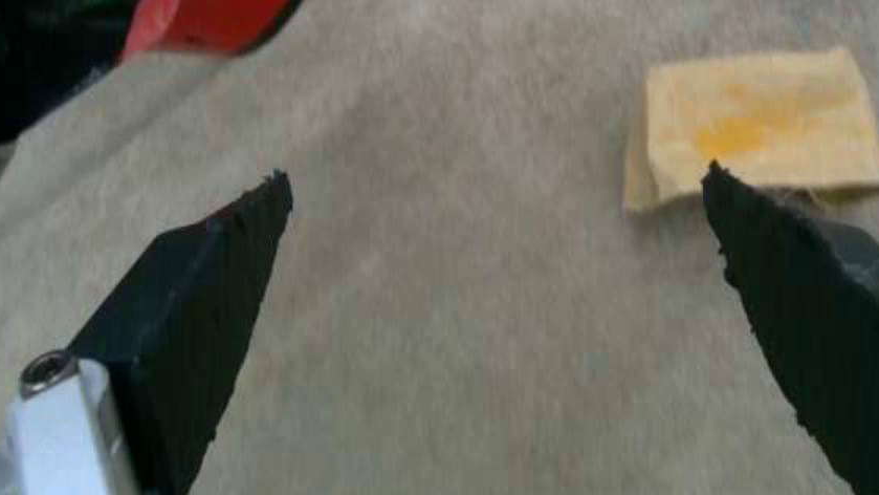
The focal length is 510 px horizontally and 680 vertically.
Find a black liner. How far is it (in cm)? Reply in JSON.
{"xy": [170, 336], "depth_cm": 7.7}
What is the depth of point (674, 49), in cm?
49.3
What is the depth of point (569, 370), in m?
0.382
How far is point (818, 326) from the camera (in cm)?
9.1
